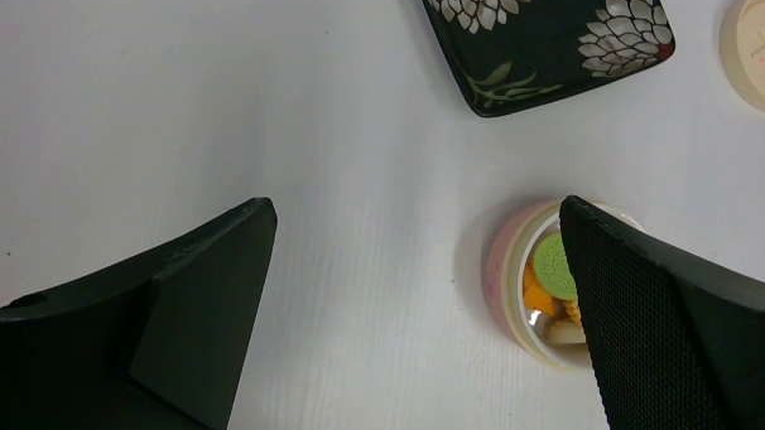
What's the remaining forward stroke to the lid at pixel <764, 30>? Roughly 286 millimetres.
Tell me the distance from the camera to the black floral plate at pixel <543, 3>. Somewhere near 392 millimetres.
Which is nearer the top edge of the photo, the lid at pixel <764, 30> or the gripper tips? The lid at pixel <764, 30> is nearer the top of the photo than the gripper tips.
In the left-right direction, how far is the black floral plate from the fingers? Something like 102 millimetres to the right.
